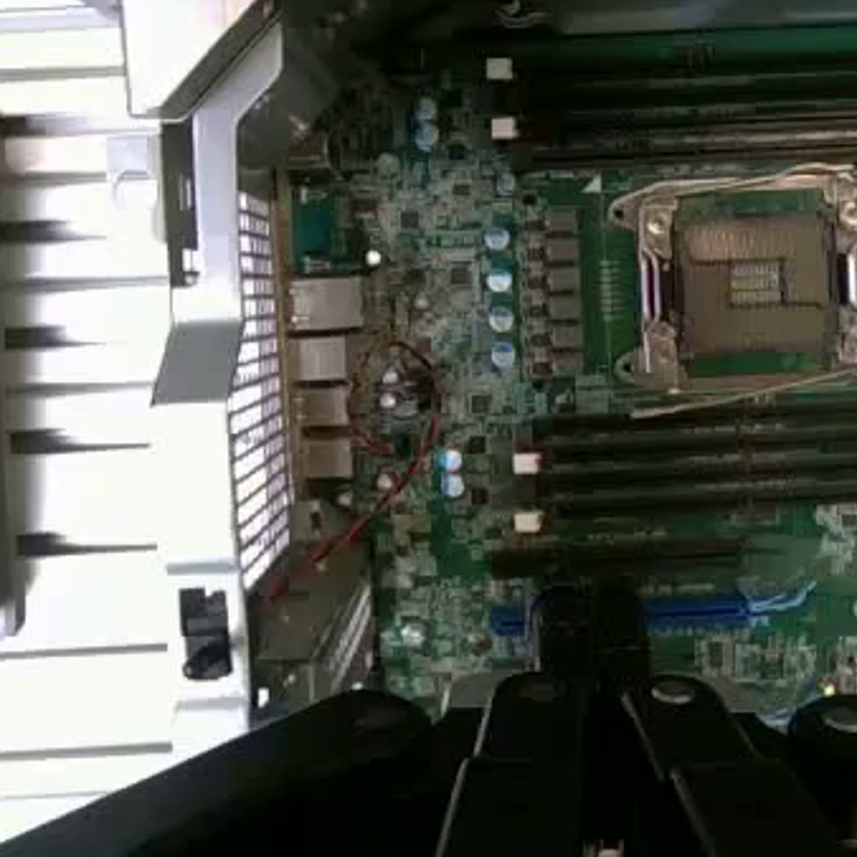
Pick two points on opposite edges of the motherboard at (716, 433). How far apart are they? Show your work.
True size ≈ 23.5 cm
Edges: (705, 34), (723, 678)
Apparent size = √((723 − 705)² + (678 − 34)²) = 644 px
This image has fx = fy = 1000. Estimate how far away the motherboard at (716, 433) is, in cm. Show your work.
Depth = focal length × true size / apparent size = 1000 × 23.5 / 644 = 36.5 cm
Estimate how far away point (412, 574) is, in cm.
36.5
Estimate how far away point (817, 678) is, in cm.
36.8
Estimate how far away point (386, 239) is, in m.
0.361
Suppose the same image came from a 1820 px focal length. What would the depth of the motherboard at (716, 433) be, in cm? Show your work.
Depth = focal length × true size / apparent size = 1820 × 23.5 / 644 = 66.4 cm
